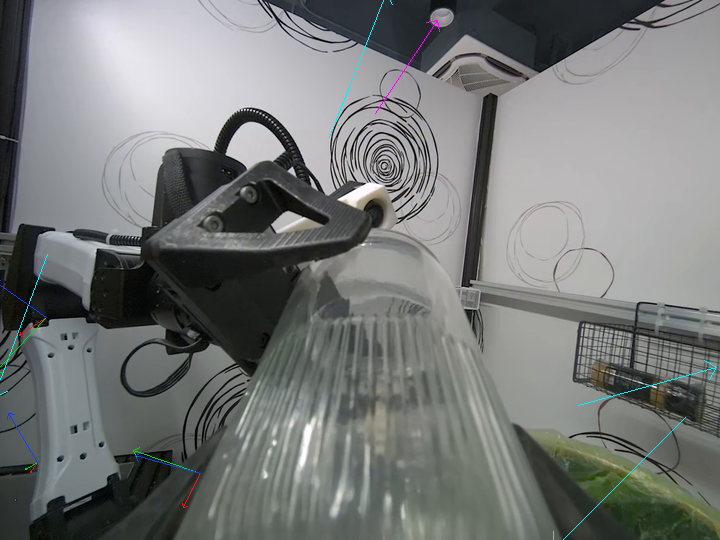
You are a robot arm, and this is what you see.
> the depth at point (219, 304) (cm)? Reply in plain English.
In this image, the depth of point (219, 304) is roughly 14.0 cm.
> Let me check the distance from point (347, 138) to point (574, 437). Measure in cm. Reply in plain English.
Straight-line distance, point (347, 138) to point (574, 437): 80.5 cm.
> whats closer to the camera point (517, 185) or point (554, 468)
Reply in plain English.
Between point (517, 185) and point (554, 468), the one that comes first in depth is point (554, 468).
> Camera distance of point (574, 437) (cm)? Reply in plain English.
From the viewpoint of this photo, point (574, 437) is 62.1 cm away.
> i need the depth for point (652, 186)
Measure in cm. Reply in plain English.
Point (652, 186) appears at a camera distance of 52.7 cm.
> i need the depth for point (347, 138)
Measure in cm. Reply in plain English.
Point (347, 138) has a depth from the camera of 75.0 cm.
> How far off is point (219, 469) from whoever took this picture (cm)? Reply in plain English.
The distance between the lens and point (219, 469) is 6.1 cm.
